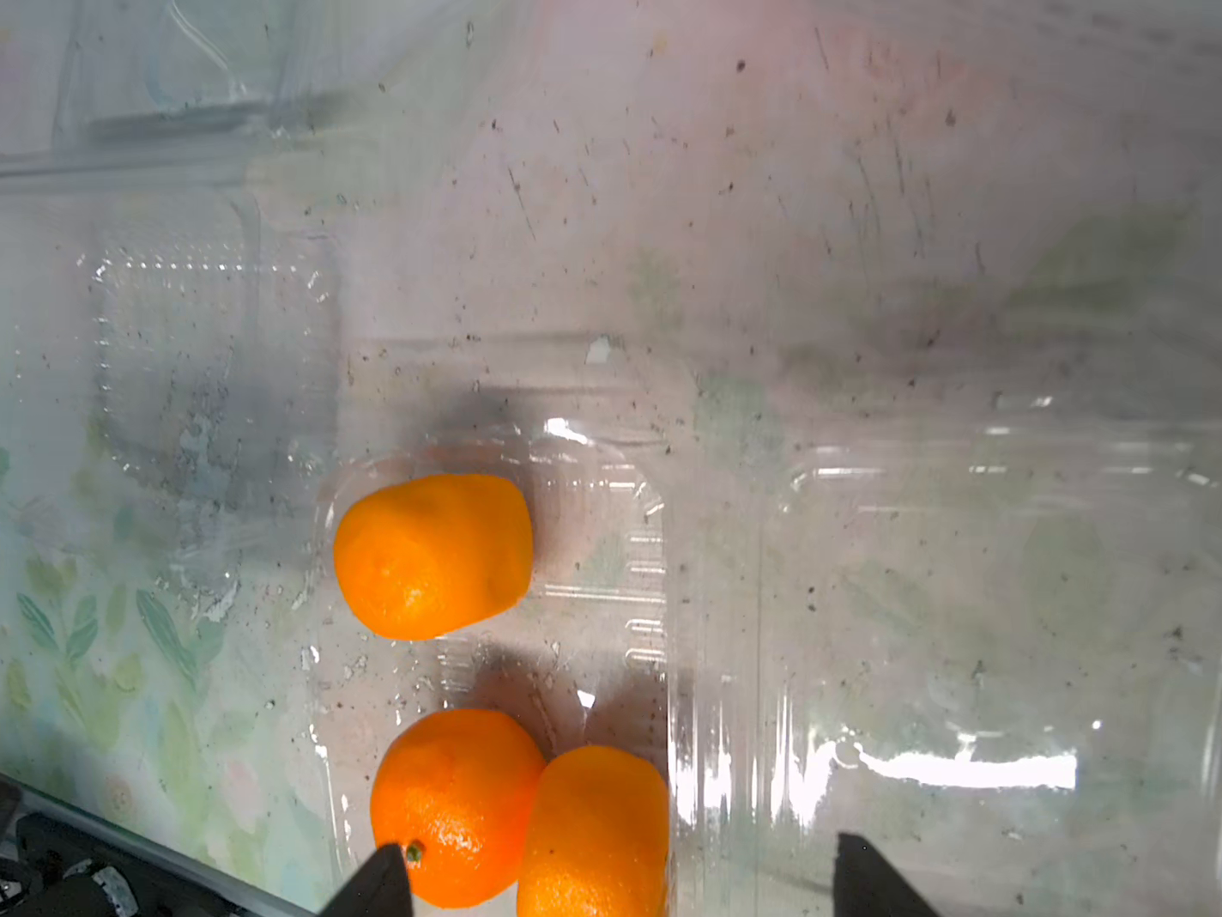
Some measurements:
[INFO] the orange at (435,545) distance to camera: 20.5 centimetres.
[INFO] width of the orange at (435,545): 7.3 centimetres.
